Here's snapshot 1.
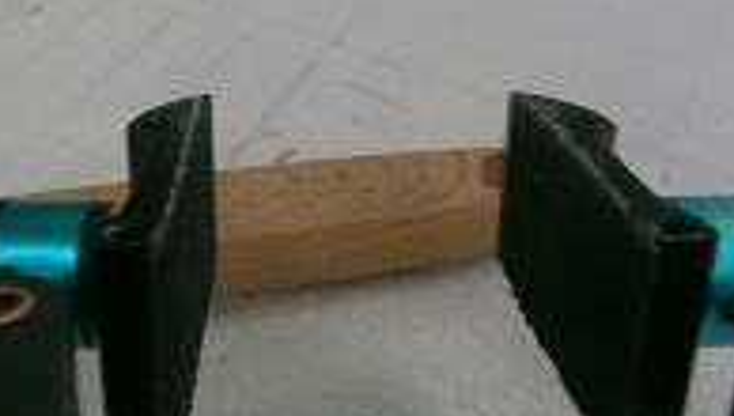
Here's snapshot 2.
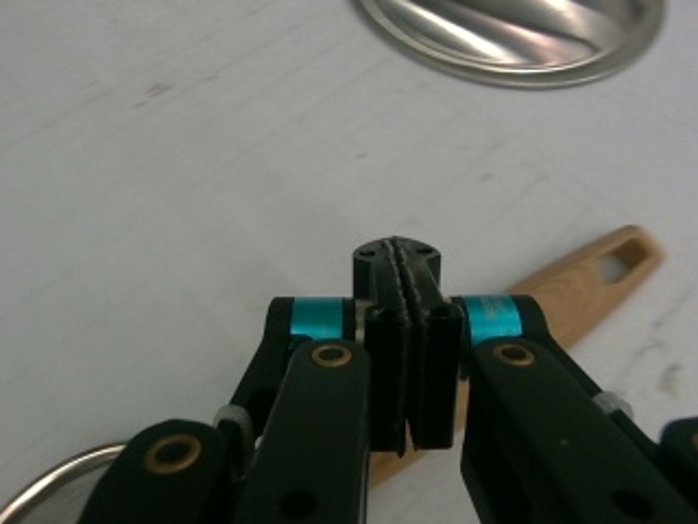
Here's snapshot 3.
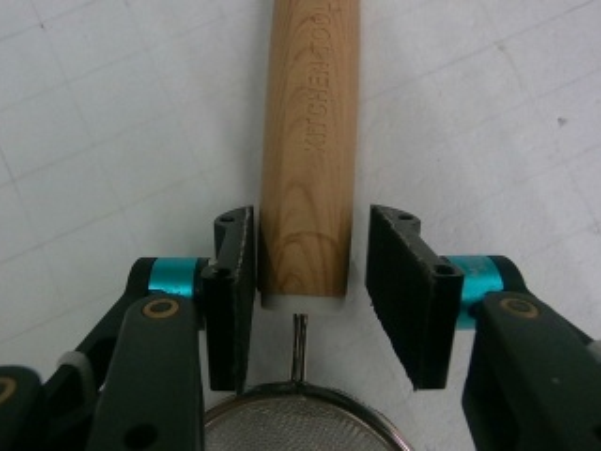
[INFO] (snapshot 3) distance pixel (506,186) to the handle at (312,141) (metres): 0.06
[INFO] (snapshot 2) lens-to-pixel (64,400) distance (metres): 0.13
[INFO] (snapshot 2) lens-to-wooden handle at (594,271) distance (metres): 0.15
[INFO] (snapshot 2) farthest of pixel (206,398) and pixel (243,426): pixel (206,398)
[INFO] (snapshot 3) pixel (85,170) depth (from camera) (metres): 0.11
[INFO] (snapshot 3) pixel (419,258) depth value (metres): 0.07
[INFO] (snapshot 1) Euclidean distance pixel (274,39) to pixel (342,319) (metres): 0.08
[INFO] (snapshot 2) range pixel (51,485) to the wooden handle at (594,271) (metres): 0.16
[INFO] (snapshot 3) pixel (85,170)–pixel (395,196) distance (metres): 0.09
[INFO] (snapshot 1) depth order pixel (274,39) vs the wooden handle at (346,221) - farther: pixel (274,39)
